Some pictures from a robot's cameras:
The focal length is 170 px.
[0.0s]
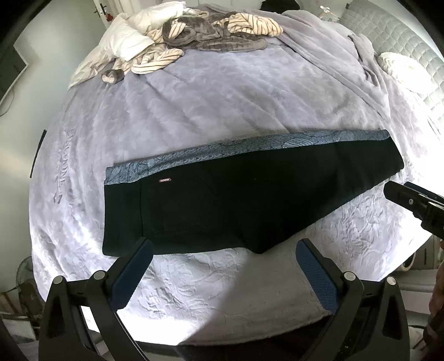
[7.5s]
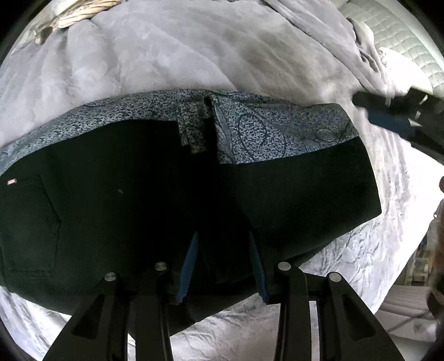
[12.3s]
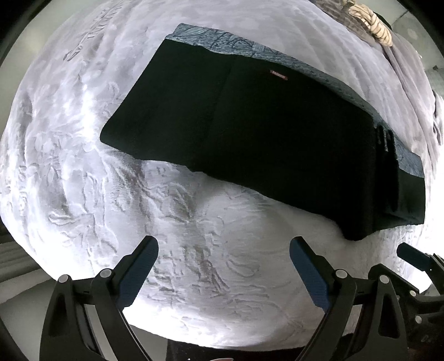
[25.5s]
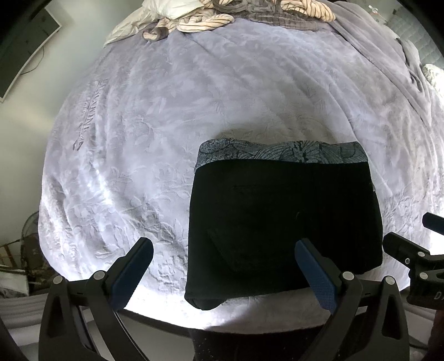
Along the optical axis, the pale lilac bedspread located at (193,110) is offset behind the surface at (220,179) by 0.09 metres.
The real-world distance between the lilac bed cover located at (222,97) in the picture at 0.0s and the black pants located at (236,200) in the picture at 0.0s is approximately 0.28 metres.
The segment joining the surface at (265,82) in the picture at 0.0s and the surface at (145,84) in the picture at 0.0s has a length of 0.37 metres.
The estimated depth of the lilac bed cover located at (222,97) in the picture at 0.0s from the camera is 0.41 metres.
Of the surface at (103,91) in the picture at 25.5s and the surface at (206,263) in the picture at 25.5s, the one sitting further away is the surface at (103,91) in the picture at 25.5s.
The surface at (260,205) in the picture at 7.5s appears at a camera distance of 0.13 metres.
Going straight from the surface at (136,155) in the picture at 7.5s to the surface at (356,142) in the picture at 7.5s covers 0.24 metres.
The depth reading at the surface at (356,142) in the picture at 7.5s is 0.16 metres.
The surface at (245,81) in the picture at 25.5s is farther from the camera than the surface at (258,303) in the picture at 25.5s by 0.06 metres.
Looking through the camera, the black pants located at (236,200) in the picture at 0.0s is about 0.31 metres away.
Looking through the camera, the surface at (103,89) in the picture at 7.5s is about 0.13 metres away.
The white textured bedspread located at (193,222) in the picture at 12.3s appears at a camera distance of 0.19 metres.
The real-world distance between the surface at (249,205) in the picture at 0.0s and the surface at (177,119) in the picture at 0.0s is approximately 0.26 metres.
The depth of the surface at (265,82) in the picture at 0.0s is 0.43 metres.
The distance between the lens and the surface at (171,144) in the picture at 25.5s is 0.26 metres.
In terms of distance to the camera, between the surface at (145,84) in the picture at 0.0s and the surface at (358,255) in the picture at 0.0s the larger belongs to the surface at (145,84) in the picture at 0.0s.
